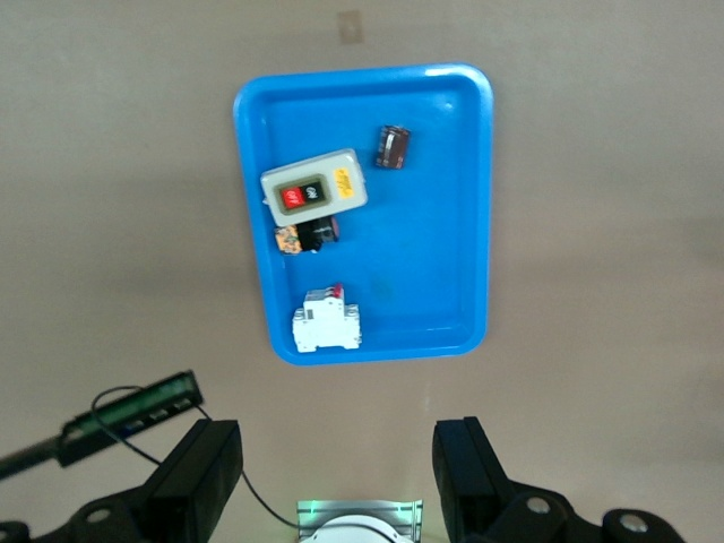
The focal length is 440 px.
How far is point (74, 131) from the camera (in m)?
0.473
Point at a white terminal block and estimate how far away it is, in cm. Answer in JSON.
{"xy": [329, 327], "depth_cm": 52.0}
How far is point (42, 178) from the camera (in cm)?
49.0
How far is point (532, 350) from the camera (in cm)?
57.9
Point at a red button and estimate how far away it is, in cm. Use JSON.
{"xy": [293, 197], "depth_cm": 44.8}
